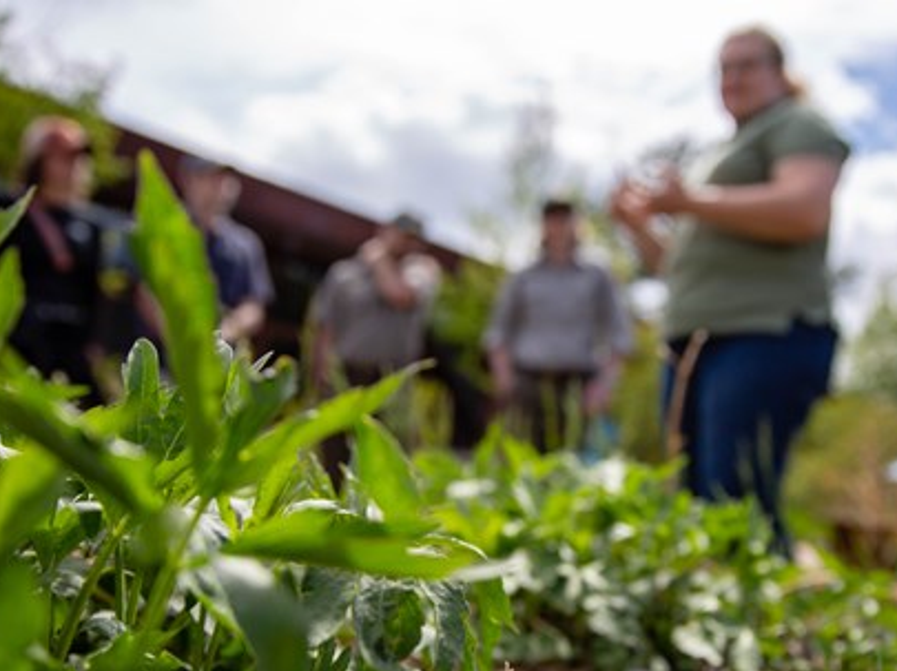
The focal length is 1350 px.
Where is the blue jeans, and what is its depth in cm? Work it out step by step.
Location: (749, 413)
Endpoints: (716, 499), (794, 324)
Size in the image = √((794 - 716)² + (499 - 324)²) = 192 px
Physical size ≈ 53.9 cm
Distance from the camera = focal length × physical size / size in the image = 1350 × 53.9 / 192 = 379.0 cm
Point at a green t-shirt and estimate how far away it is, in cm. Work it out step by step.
Location: (743, 262)
Endpoints: (723, 333), (794, 100)
Size in the image = √((794 - 723)² + (333 - 100)²) = 244 px
Physical size ≈ 68.1 cm
Distance from the camera = focal length × physical size / size in the image = 1350 × 68.1 / 244 = 376.8 cm
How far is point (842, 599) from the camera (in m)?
3.05
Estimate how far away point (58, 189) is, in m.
4.64
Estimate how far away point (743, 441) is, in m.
3.82
